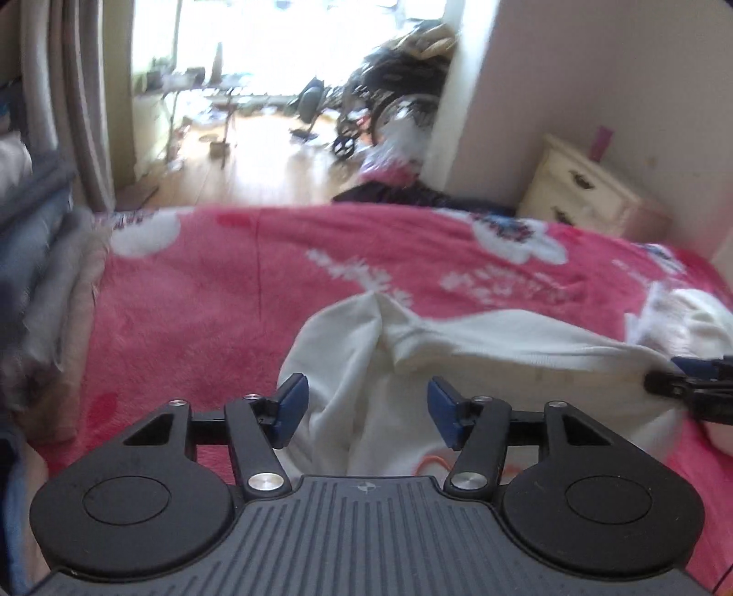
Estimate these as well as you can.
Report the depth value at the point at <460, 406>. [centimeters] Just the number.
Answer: 10.2
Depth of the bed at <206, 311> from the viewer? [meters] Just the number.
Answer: 0.321
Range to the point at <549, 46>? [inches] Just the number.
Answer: 40.2
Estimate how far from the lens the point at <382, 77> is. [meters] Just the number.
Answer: 1.521
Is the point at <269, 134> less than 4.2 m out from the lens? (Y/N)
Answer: Y
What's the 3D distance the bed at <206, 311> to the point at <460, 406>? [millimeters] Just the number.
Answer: 292
